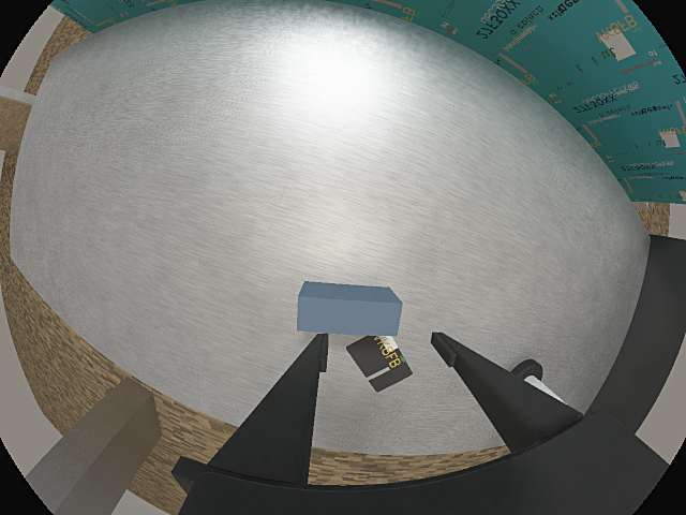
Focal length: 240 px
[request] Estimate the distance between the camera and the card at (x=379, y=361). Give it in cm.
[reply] 27.4
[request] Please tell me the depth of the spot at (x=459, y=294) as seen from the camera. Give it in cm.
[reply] 26.7
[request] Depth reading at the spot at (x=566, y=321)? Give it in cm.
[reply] 29.0
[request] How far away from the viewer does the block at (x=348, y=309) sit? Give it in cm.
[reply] 20.7
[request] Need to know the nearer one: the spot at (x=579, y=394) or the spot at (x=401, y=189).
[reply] spot at (x=401, y=189)
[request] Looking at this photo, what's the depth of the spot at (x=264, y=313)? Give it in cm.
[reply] 25.9
